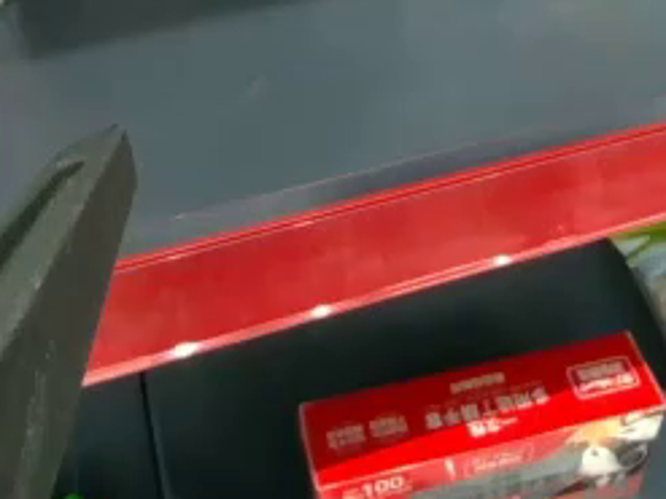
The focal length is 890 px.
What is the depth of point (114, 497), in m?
0.694
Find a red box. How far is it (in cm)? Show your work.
Position in the image: (481, 449)
Edge pixels: (316, 488), (660, 411)
Size in pixels = √((660 - 316)² + (488 - 411)²) = 353 px
Physical size ≈ 23.0 cm
Depth = focal length × physical size / size in pixels = 890 × 23.0 / 353 = 58.0 cm
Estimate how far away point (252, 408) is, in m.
0.747
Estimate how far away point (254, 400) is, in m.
0.753
